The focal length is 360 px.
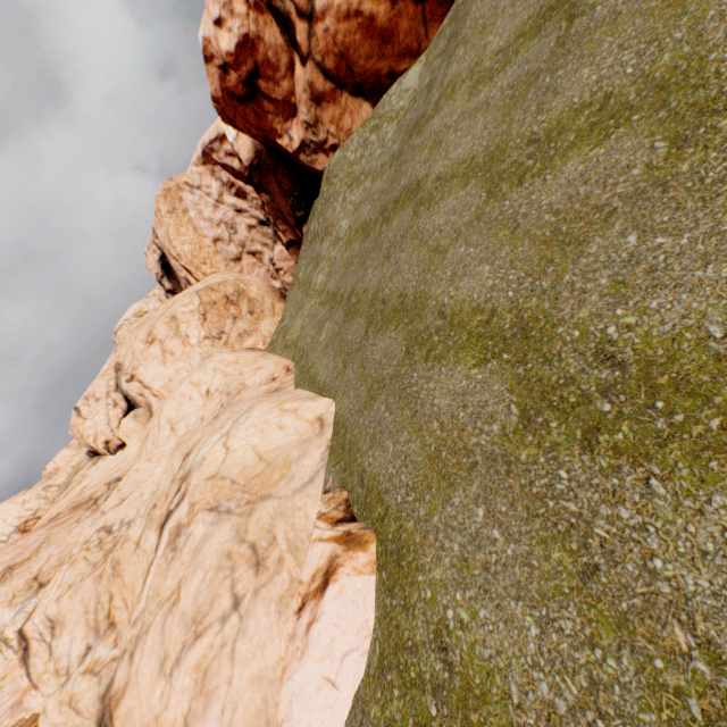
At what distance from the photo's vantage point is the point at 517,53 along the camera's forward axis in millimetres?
7543

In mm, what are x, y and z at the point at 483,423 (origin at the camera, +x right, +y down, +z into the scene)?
(1395, 694, 4230)

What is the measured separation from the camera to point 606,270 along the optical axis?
3656mm

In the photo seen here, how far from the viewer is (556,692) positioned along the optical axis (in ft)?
8.51

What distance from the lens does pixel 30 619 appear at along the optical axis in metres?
10.5

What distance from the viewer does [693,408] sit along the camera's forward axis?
2547 millimetres

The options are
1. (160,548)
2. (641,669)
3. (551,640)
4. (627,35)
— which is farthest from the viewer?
(160,548)

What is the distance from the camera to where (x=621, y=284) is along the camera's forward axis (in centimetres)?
345

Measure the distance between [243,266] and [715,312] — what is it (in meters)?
63.2

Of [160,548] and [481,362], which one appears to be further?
[160,548]

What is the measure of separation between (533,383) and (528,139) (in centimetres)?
456

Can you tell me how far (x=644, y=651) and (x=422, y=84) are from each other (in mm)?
19667

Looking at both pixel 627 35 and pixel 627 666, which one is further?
pixel 627 35

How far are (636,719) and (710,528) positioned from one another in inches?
48.6

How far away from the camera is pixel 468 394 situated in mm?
4645

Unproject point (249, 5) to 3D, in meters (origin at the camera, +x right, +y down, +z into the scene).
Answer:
(-6.34, -19.89, 20.17)

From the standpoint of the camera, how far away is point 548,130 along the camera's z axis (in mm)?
5590

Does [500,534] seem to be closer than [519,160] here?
Yes

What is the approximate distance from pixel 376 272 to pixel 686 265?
802 centimetres

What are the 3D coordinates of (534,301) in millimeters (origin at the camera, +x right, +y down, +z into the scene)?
(2034, -736, 4324)

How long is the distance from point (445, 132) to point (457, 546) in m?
9.76

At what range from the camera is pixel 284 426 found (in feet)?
31.9

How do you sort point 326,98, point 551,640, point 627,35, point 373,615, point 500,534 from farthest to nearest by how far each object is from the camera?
1. point 326,98
2. point 627,35
3. point 373,615
4. point 500,534
5. point 551,640
